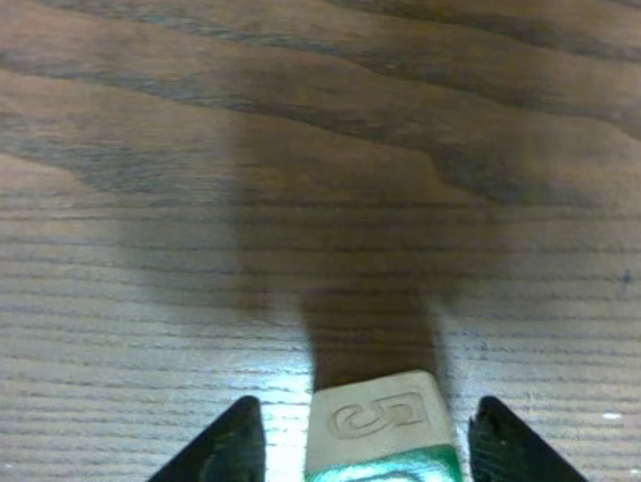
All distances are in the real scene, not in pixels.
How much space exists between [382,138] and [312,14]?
3.0 centimetres

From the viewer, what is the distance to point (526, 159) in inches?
4.30

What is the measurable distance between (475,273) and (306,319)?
4.1 centimetres

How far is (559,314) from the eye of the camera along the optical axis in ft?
0.38

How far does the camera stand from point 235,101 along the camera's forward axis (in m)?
0.11

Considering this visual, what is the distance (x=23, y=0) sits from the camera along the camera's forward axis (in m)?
0.11

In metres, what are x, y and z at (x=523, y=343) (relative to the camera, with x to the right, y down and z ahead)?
(0.049, 0.025, 0.116)

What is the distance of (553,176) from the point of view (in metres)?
0.11

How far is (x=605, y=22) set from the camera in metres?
0.10

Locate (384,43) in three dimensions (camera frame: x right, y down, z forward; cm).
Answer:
(1.4, -4.3, 10.7)

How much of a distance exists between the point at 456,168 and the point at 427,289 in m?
0.03

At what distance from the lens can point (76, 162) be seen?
0.12 metres

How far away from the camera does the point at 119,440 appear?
0.410 feet

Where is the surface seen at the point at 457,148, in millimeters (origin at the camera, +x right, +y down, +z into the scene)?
(31, -21, 110)

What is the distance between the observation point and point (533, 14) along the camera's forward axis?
0.10 m

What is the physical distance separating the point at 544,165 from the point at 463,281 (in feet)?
0.11
